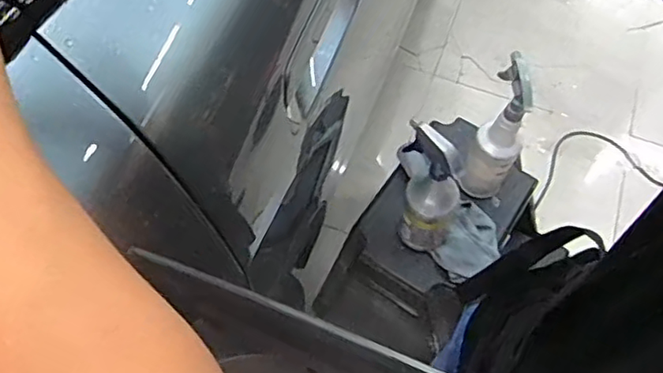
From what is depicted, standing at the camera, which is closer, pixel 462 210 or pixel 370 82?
pixel 462 210

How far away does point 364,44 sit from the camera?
6.294 feet

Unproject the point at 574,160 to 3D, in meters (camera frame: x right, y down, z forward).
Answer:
(0.743, -0.078, 1.836)

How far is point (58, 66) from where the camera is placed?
0.375 m

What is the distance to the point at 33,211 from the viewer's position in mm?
199

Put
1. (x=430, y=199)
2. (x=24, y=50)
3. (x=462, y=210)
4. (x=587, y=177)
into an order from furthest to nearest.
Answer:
1. (x=587, y=177)
2. (x=462, y=210)
3. (x=430, y=199)
4. (x=24, y=50)

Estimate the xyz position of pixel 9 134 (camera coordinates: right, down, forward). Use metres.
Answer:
(-0.111, -0.018, 0.207)

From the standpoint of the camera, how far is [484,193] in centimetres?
116.0

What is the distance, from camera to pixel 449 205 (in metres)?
1.016

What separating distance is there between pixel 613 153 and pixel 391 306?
1010mm

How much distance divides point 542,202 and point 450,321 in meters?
0.862

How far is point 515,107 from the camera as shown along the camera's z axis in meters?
0.990

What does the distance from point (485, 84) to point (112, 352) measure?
1.854m

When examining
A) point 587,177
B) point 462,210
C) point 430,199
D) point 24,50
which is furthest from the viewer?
point 587,177

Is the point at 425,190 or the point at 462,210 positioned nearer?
the point at 425,190

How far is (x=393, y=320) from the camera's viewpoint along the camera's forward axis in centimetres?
122.9

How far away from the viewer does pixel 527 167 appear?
1.801 meters

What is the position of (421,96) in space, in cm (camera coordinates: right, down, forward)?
(29.3, -29.3, 197.1)

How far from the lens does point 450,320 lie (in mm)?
1135

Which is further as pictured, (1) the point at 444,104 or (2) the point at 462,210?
(1) the point at 444,104

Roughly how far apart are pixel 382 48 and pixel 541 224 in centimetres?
74.3

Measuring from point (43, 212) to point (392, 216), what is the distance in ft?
3.237

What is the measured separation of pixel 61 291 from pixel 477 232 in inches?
39.50
